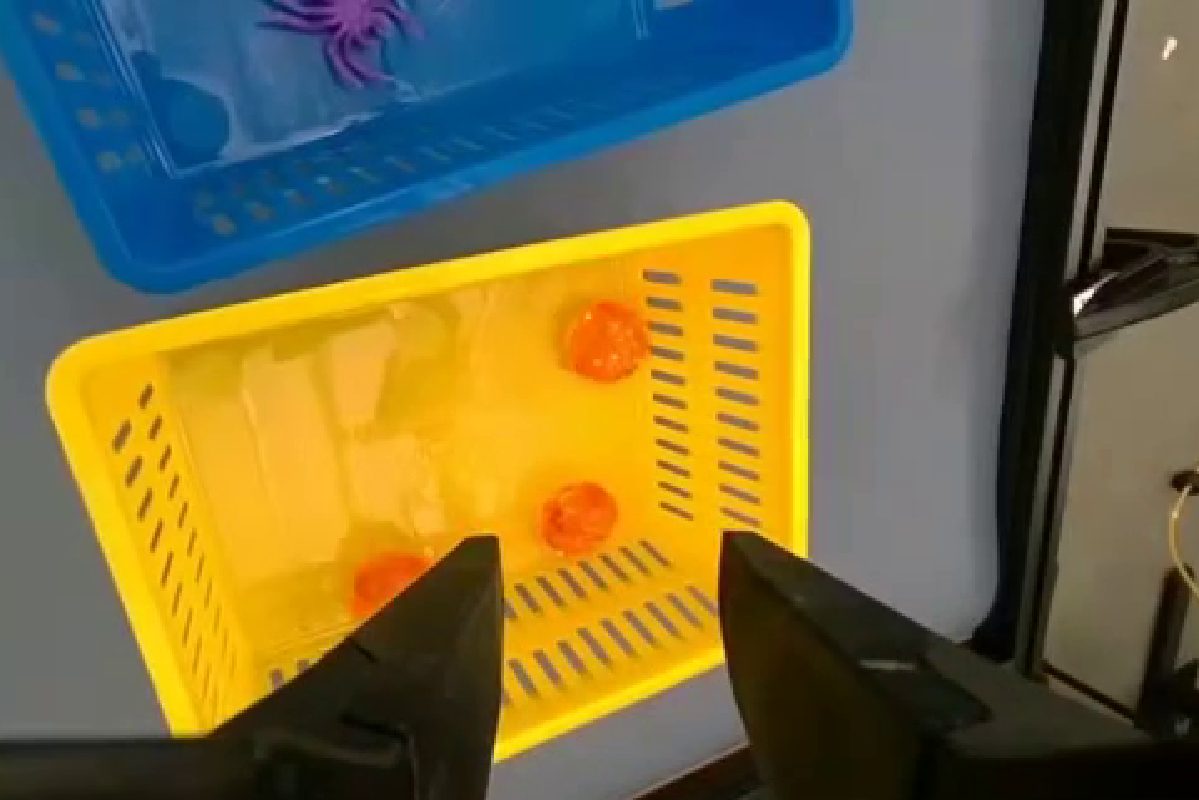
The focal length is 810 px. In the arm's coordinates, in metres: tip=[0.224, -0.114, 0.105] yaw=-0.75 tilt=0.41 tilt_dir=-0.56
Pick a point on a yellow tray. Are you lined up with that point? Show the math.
Yellow tray: at (325, 424)
Going straight down, the gripper lands at: (397, 404)
Gap right in the picture ≈ -0.019 m
Gap up in the picture ≈ -0.004 m
Picture right, in the arm's axes = (cos(yaw), sin(yaw)) = (cos(-0.75), sin(-0.75)) = (0.732, -0.682)
Picture up, in the arm's axes = (-sin(yaw), cos(yaw)) = (0.682, 0.732)
Move = gap right · picture right + gap up · picture up = -0.019 · (0.732, -0.682) + (-0.004) · (0.682, 0.732) = (-0.017, 0.010) m
New position = tip + move = (0.224, -0.114) + (-0.017, 0.010) = (0.207, -0.104) m
Distance to move = √((-0.017)² + 0.010²) = 0.01972 m
Lined up (within 0.02 m)? 0.01972 < 0.02, so yes
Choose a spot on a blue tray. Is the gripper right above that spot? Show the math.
Blue tray: at (238, 160)
Going straight down, the gripper lands at: (397, 404)
Gap right in the picture ≈ -0.034 m
Gap up in the picture ≈ 0.059 m
Picture right, in the arm's axes = (cos(yaw), sin(yaw)) = (cos(-0.75), sin(-0.75)) = (0.732, -0.682)
Picture up, in the arm's axes = (-sin(yaw), cos(yaw)) = (0.682, 0.732)
Move = gap right · picture right + gap up · picture up = -0.034 · (0.732, -0.682) + 0.059 · (0.682, 0.732) = (0.015, 0.066) m
New position = tip + move = (0.224, -0.114) + (0.015, 0.066) = (0.239, -0.048) m
Distance to move = √(0.015² + 0.066²) = 0.068 m
Lined up (within 0.02 m)? 0.068 ≥ 0.02, so no
